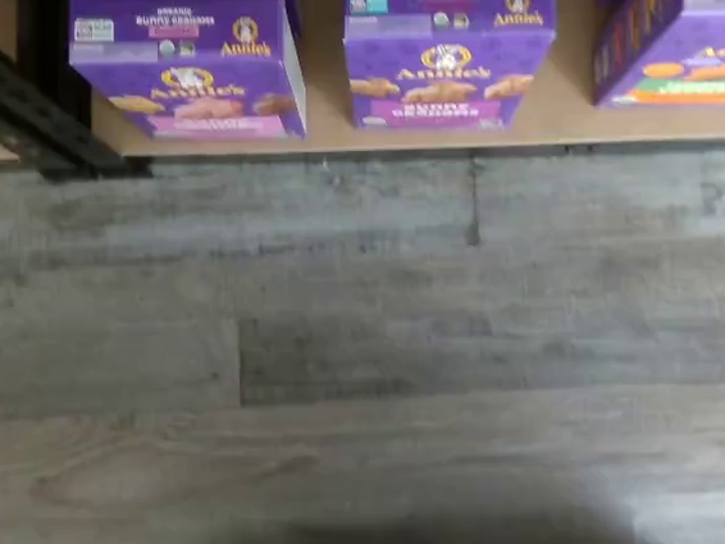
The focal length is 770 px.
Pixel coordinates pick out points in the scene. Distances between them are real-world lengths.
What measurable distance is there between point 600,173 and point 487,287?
161 mm

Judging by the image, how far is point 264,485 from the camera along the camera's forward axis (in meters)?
0.73

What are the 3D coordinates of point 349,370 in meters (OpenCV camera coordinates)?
(-0.013, 0.095, 0.744)

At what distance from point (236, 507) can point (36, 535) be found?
0.19 metres

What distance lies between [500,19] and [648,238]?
34.1cm

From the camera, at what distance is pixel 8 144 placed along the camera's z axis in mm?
660

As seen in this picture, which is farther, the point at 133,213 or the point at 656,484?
the point at 133,213

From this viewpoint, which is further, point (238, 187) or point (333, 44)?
point (238, 187)

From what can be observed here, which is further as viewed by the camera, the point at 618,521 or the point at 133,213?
the point at 133,213

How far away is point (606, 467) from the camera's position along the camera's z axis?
2.375 feet

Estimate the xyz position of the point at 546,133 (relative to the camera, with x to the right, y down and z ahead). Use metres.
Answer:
(0.167, -0.125, 0.699)

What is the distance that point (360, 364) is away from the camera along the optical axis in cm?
74.4

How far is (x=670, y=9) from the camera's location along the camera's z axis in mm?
521

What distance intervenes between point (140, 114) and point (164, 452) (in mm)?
321

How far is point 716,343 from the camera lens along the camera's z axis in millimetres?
739

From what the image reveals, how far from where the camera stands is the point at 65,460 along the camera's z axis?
74.2 centimetres

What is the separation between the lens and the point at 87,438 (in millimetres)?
744

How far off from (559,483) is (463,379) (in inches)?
5.15

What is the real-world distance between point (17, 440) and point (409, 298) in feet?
1.30

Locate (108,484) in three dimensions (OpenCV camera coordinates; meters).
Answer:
(-0.240, 0.201, 0.738)

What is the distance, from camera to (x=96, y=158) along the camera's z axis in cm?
70.3
